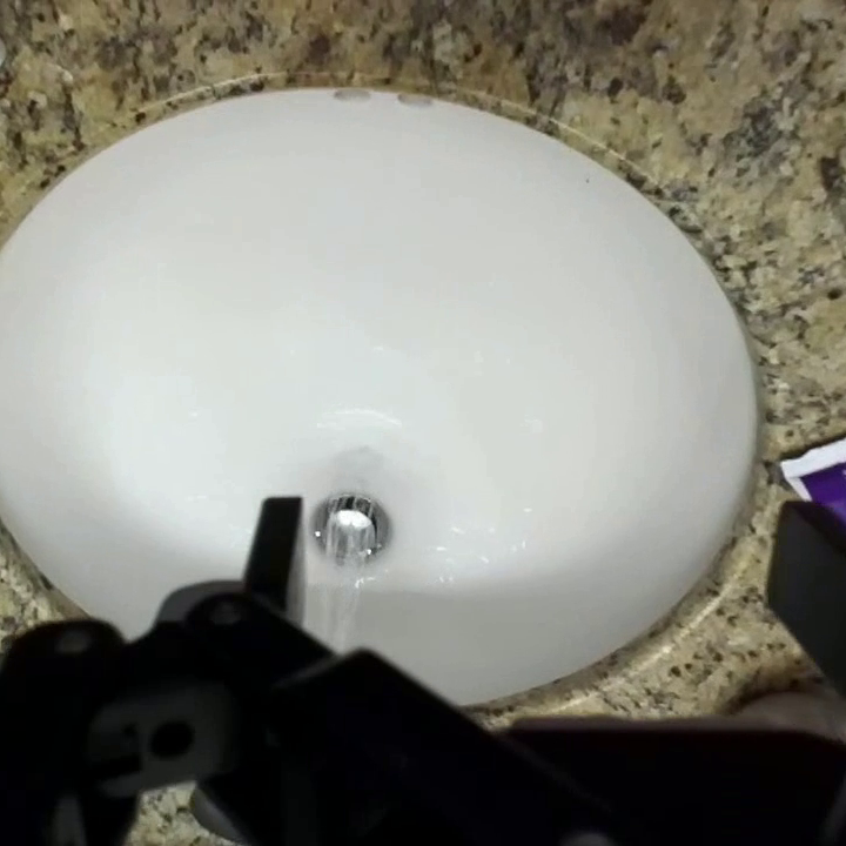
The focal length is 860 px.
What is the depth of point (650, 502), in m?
0.449
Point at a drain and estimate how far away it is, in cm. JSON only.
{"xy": [349, 524], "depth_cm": 46.5}
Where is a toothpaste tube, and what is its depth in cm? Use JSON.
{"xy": [839, 474], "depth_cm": 42.3}
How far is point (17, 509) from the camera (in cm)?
47.7
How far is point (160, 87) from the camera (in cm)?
38.5
